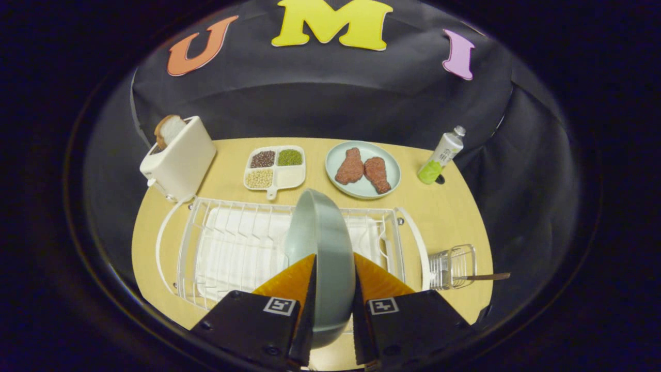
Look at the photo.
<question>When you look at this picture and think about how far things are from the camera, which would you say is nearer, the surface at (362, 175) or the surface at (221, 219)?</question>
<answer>That's the surface at (221, 219).</answer>
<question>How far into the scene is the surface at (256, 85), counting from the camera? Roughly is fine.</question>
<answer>Roughly 39 cm from the viewpoint.</answer>
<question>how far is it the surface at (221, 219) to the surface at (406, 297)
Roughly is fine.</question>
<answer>38 cm or so.</answer>
